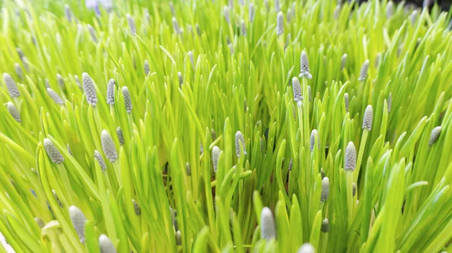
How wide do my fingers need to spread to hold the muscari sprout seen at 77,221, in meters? About 0.008 meters
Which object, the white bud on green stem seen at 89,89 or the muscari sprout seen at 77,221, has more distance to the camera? The white bud on green stem
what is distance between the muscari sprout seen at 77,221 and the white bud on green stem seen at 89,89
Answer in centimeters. About 10.4 centimeters
